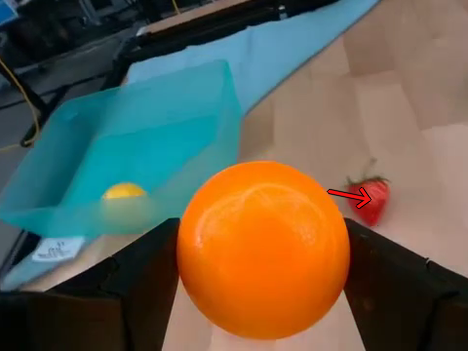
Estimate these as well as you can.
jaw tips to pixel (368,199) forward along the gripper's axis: 12.0 centimeters
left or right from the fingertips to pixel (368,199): right
